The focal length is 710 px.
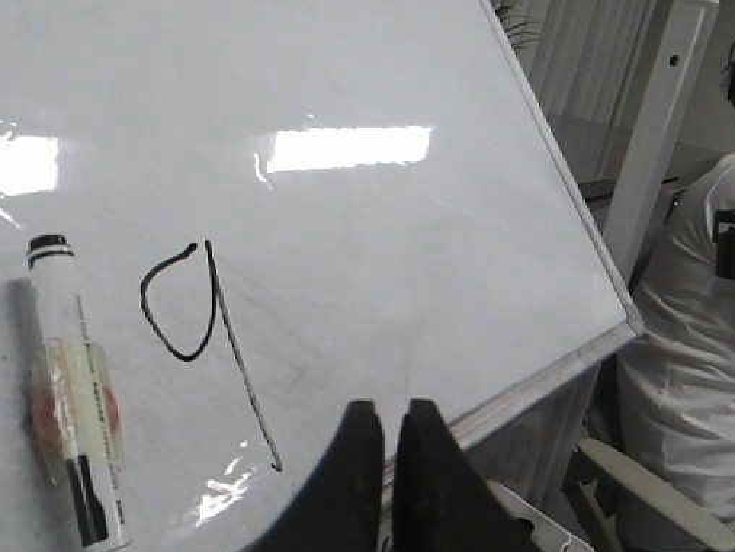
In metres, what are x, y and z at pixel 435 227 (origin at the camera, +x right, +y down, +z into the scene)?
(0.047, -0.034, 0.499)

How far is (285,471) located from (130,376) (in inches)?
3.29

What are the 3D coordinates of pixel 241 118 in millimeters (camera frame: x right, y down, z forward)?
(-70, -87, 397)

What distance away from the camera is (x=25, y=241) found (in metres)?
0.284

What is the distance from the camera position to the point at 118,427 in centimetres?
27.4

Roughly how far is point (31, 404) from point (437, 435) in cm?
20.4

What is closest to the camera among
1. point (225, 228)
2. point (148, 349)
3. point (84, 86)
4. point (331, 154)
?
point (148, 349)

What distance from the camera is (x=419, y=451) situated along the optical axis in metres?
0.095

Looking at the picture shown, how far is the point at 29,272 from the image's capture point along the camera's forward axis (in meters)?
0.261

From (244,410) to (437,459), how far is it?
24.6 cm

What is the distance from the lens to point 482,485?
0.088 meters

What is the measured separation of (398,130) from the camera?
0.514 meters

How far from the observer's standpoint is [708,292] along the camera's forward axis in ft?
2.966

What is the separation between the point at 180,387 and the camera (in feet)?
1.013

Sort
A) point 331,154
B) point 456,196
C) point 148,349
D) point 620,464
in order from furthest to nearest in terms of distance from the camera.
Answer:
point 620,464 → point 456,196 → point 331,154 → point 148,349

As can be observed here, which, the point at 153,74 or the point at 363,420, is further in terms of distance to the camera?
the point at 153,74

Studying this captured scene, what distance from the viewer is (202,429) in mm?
309

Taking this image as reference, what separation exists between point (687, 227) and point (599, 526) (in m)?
0.410

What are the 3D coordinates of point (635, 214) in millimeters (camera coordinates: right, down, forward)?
(265, -61, 699)

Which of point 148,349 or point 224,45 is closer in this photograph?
point 148,349

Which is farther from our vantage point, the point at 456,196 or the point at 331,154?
the point at 456,196

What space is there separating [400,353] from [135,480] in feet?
0.583

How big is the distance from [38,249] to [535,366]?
14.40 inches
